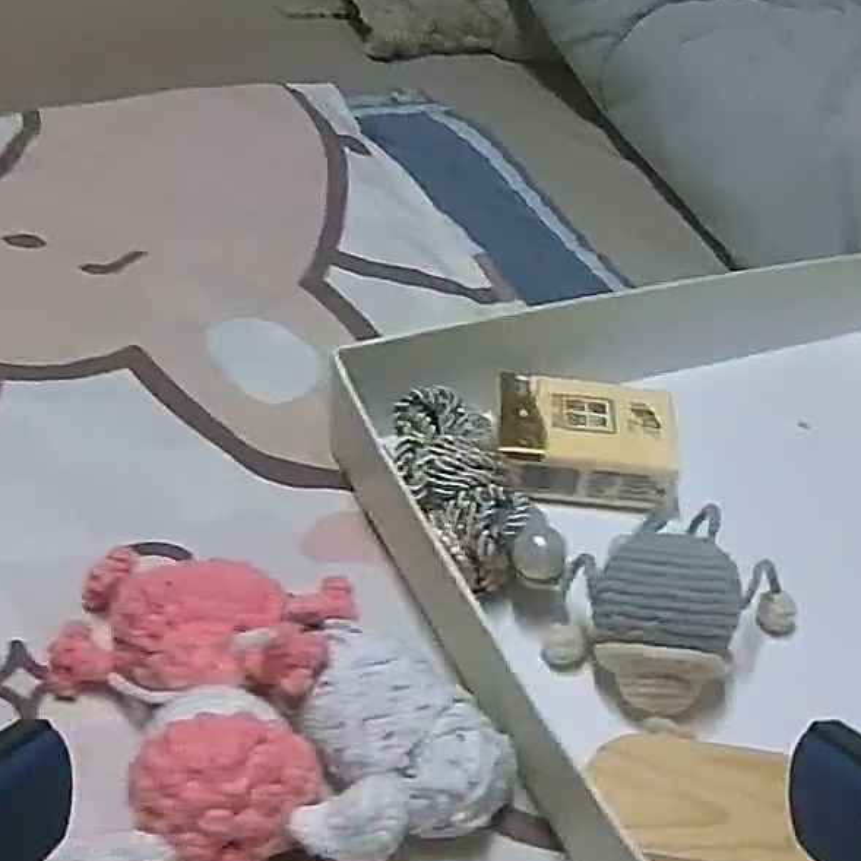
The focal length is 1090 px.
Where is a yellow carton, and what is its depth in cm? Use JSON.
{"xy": [598, 434], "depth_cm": 42.8}
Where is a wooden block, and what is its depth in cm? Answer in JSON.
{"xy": [712, 822], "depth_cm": 30.7}
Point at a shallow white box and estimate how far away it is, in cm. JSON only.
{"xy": [610, 306], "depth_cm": 46.9}
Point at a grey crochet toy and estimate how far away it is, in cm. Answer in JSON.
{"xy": [661, 617], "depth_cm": 34.1}
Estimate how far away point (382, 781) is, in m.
0.293
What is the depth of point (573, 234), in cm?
60.0
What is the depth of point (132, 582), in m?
0.338
